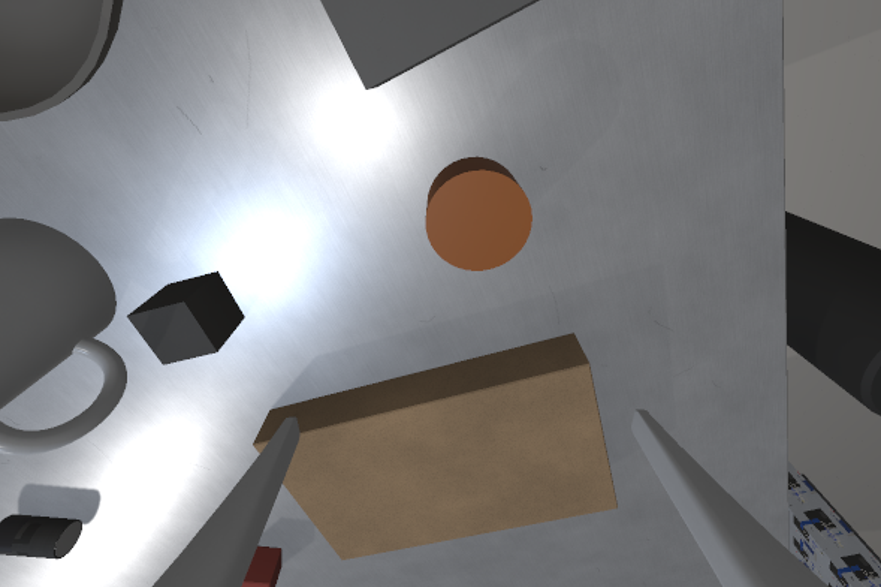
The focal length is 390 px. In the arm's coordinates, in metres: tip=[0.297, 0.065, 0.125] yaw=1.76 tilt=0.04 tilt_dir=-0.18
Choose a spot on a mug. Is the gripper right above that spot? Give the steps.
Mug: at (30, 328)
Spot straight below the gripper: (453, 251)
Error right in the image ≈ -0.197 m
Error up in the image ≈ -0.015 m
Image right, in the arm's axes = (cos(yaw), sin(yaw)) = (cos(1.76), sin(1.76)) = (-0.188, 0.982)
Image up, in the arm's axes = (-sin(yaw), cos(yaw)) = (-0.982, -0.188)
Move = error right × image right + error up × image up = -0.197 × (-0.188, 0.982) + (-0.015) × (-0.982, -0.188) = (0.052, -0.191) m
Goal = tip + move = (0.297, 0.065) + (0.052, -0.191) = (0.349, -0.126) m
Distance to move = √(0.052² + (-0.191)²) = 0.198 m
Lined up (within 0.02 m)? 0.198 ≥ 0.02, so no
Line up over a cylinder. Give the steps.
Cylinder: at (477, 214)
Spot straight below the gripper: (453, 251)
Error right in the image ≈ 0.010 m
Error up in the image ≈ 0.031 m
Image right, in the arm's axes = (cos(yaw), sin(yaw)) = (cos(1.76), sin(1.76)) = (-0.188, 0.982)
Image up, in the arm's axes = (-sin(yaw), cos(yaw)) = (-0.982, -0.188)
Move = error right × image right + error up × image up = 0.010 × (-0.188, 0.982) + 0.031 × (-0.982, -0.188) = (-0.032, 0.004) m
Goal = tip + move = (0.297, 0.065) + (-0.032, 0.004) = (0.265, 0.069) m
Distance to move = √((-0.032)² + 0.004²) = 0.032 m
Already lined up (within 0.02 m)? 0.032 ≥ 0.02, so no
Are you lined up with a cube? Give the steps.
Cube: at (262, 574)
Spot straight below the gripper: (453, 251)
Error right in the image ≈ -0.158 m
Error up in the image ≈ -0.282 m
Image right, in the arm's axes = (cos(yaw), sin(yaw)) = (cos(1.76), sin(1.76)) = (-0.188, 0.982)
Image up, in the arm's axes = (-sin(yaw), cos(yaw)) = (-0.982, -0.188)
Move = error right × image right + error up × image up = -0.158 × (-0.188, 0.982) + (-0.282) × (-0.982, -0.188) = (0.307, -0.102) m
Goal = tip + move = (0.297, 0.065) + (0.307, -0.102) = (0.604, -0.037) m
Distance to move = √(0.307² + (-0.102)²) = 0.324 m
Lined up (within 0.02 m)? 0.324 ≥ 0.02, so no
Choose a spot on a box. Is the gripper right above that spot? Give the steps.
Box: at (450, 451)
Spot straight below the gripper: (453, 251)
Error right in the image ≈ -0.002 m
Error up in the image ≈ -0.125 m
Image right, in the arm's axes = (cos(yaw), sin(yaw)) = (cos(1.76), sin(1.76)) = (-0.188, 0.982)
Image up, in the arm's axes = (-sin(yaw), cos(yaw)) = (-0.982, -0.188)
Move = error right × image right + error up × image up = -0.002 × (-0.188, 0.982) + (-0.125) × (-0.982, -0.188) = (0.123, 0.022) m
Goal = tip + move = (0.297, 0.065) + (0.123, 0.022) = (0.420, 0.087) m
Distance to move = √(0.123² + 0.022²) = 0.125 m
Lined up (within 0.02 m)? 0.125 ≥ 0.02, so no
